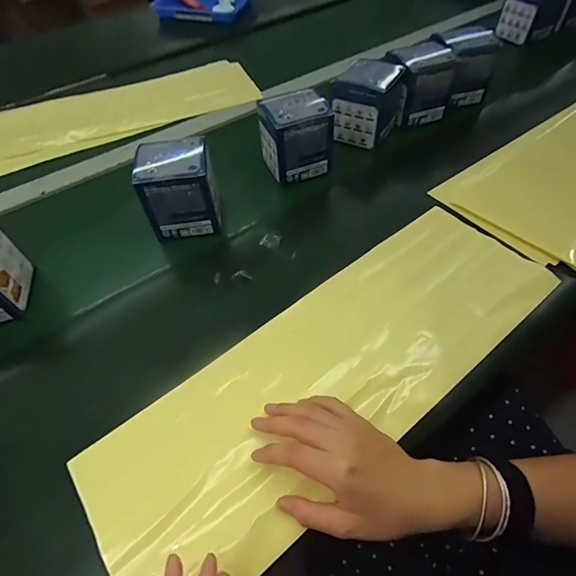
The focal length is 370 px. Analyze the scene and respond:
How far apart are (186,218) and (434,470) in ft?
1.202

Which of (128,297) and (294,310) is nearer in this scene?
(294,310)

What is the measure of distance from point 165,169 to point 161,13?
0.732 m

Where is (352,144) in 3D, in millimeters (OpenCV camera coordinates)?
(101, -224, 578)

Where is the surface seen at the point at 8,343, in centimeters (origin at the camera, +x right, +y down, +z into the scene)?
(-33.0, 6.6, 43.8)

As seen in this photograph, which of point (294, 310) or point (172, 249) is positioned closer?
point (294, 310)

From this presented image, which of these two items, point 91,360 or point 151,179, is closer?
point 151,179

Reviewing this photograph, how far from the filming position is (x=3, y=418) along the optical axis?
0.440 meters

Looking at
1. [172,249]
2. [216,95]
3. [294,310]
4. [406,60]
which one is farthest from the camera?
[216,95]

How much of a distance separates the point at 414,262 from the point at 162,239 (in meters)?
0.311

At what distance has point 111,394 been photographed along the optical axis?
0.504m

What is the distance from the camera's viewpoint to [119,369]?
0.504m

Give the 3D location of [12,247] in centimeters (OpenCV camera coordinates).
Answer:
(-31.2, -4.6, 42.1)

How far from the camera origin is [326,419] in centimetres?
30.2

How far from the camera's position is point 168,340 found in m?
0.518

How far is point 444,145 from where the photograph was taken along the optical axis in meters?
0.667

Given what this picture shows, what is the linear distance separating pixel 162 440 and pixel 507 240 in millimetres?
431

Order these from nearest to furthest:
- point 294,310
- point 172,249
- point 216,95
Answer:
1. point 294,310
2. point 172,249
3. point 216,95

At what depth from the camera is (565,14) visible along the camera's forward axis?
30.47 inches

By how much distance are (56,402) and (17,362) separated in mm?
70

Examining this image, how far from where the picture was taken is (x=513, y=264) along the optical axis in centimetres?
41.9

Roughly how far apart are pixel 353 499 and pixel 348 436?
44mm

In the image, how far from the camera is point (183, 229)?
18.30 inches
